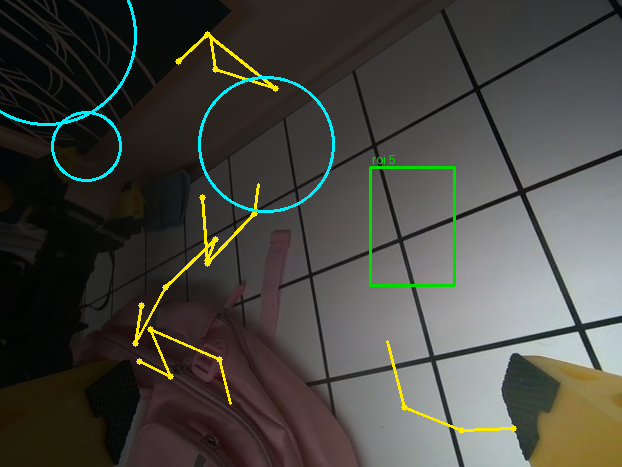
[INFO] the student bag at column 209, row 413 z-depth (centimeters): 34.1
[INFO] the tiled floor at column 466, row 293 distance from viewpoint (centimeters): 28.9
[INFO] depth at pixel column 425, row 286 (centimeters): 31.0
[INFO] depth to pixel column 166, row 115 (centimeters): 48.1
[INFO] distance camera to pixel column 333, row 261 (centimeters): 37.1
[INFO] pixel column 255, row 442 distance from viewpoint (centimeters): 31.1
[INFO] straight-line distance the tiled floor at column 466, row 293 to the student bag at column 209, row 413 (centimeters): 24.4
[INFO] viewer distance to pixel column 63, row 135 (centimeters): 49.1
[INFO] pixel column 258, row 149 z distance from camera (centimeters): 47.8
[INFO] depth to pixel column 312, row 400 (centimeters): 33.4
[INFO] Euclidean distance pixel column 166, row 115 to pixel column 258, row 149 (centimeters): 12.4
